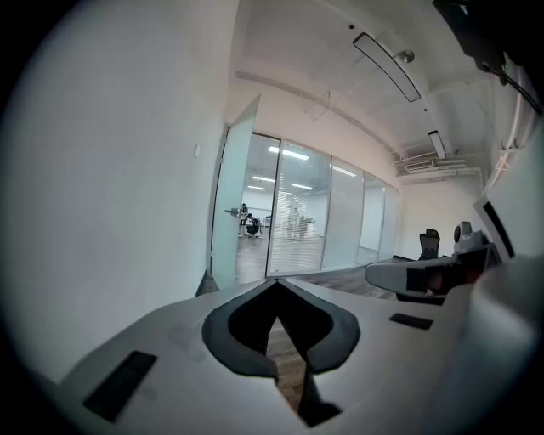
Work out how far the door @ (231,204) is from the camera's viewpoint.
~1.23 metres.
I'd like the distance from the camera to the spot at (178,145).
~0.55 metres.
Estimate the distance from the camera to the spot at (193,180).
~0.92 metres.
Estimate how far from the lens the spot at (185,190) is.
~0.79 metres.
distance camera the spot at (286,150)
~2.02 metres.
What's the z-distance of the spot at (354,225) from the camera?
~2.54 metres.
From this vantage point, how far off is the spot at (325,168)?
~2.26 metres.
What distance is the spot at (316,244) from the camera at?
~2.27 metres.
